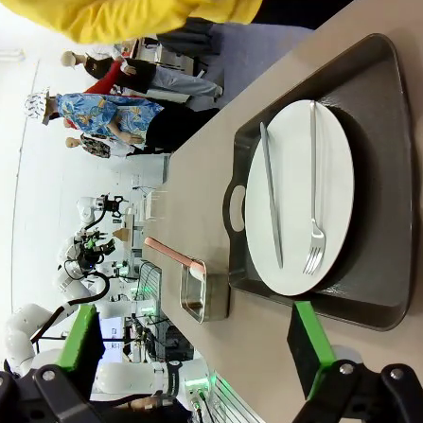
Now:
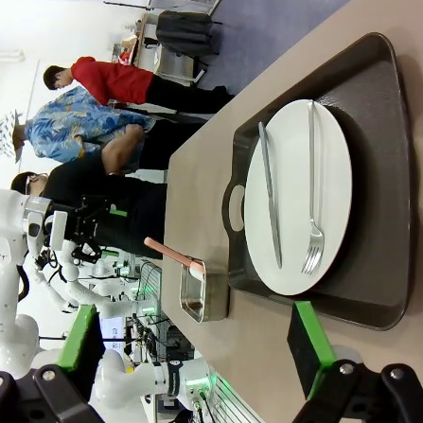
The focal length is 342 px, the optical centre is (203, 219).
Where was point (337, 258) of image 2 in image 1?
[338, 259]
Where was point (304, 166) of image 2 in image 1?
[305, 166]
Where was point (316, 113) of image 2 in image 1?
[318, 113]
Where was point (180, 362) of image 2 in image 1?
[179, 363]
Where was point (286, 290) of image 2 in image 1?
[286, 290]
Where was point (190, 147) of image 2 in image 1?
[191, 147]
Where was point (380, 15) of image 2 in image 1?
[382, 16]
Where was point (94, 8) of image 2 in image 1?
hidden
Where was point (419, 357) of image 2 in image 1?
[420, 357]
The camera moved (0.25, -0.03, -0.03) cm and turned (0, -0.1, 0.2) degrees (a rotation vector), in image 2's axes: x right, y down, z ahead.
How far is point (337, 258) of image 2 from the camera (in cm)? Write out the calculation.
Match in image 1: (338, 259)
Lens distortion: too large to triangulate
Estimated depth ≈ 37.0 cm
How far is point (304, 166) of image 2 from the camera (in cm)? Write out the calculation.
Match in image 1: (305, 166)
Lens distortion: small
Corrected for the turn = (305, 166) rotated by (0, 0.1, -0.2) degrees = (305, 166)
Parallax in x = 305 - 304 = 1 px, too small to triangulate
Estimated depth ≈ 42.3 cm
